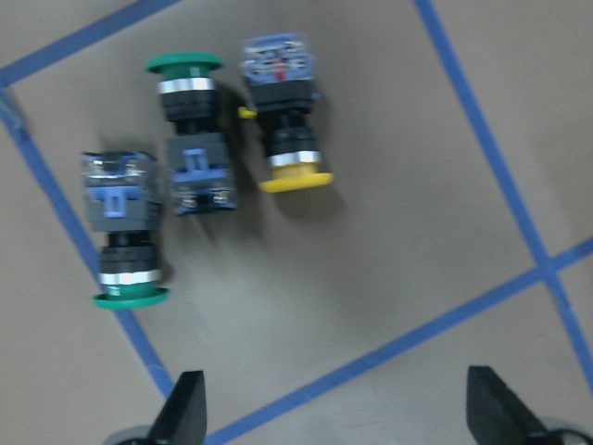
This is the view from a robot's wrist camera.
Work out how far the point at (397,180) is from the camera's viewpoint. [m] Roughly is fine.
The depth is 0.25 metres.

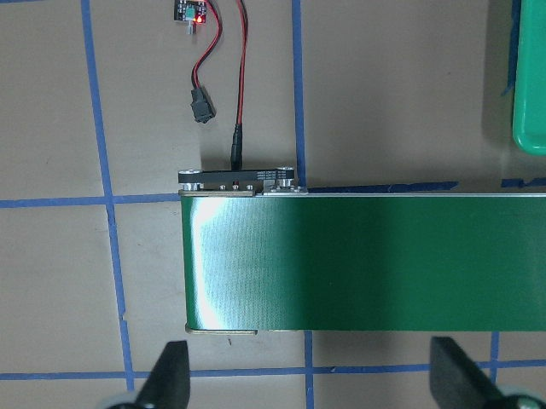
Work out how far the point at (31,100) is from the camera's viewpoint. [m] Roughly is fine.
The depth is 0.47 metres.

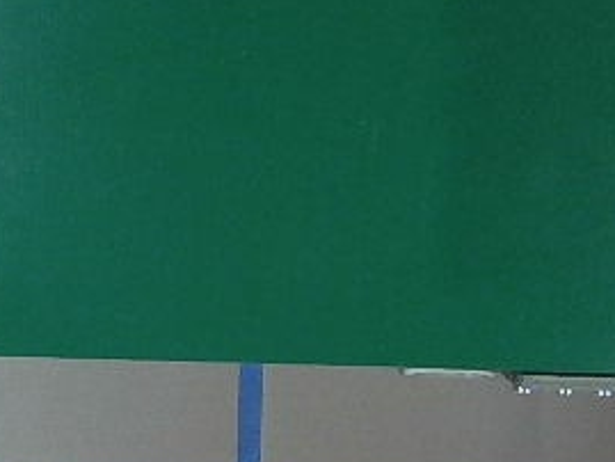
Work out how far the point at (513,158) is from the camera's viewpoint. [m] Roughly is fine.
The depth is 0.37 metres.

